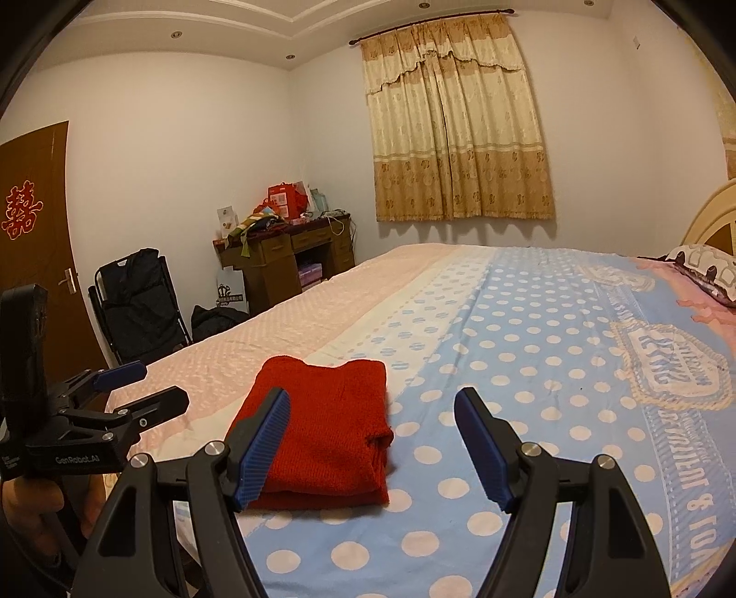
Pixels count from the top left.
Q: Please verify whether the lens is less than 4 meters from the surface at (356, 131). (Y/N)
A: Y
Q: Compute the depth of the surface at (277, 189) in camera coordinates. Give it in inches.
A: The camera is 86.5 inches from the surface at (277, 189).
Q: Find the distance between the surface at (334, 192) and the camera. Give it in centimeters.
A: The depth is 253.9 centimeters.
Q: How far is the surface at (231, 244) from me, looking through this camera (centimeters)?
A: 179.2 centimeters from the camera.
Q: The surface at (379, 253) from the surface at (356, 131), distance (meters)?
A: They're about 1.180 meters apart.
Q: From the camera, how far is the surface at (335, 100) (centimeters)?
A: Its depth is about 214.6 centimeters.
